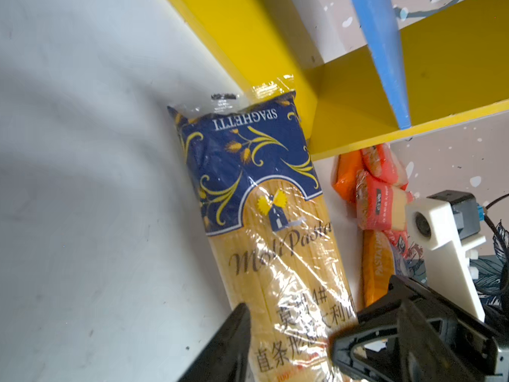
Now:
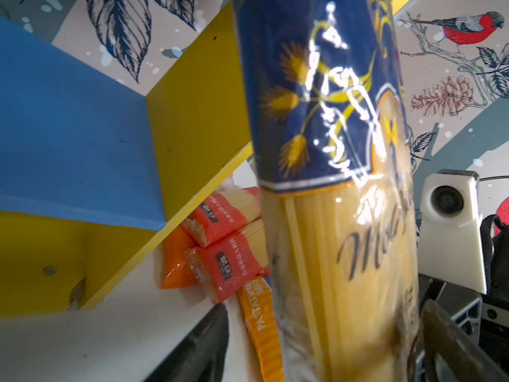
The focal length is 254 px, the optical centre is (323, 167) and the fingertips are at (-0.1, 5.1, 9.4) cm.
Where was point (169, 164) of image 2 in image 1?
[421, 85]
